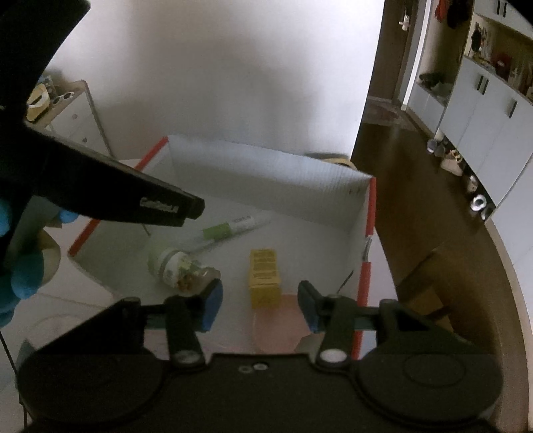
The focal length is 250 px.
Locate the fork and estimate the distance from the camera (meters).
No fork in this image.
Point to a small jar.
x=177, y=270
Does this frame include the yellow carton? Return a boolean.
True
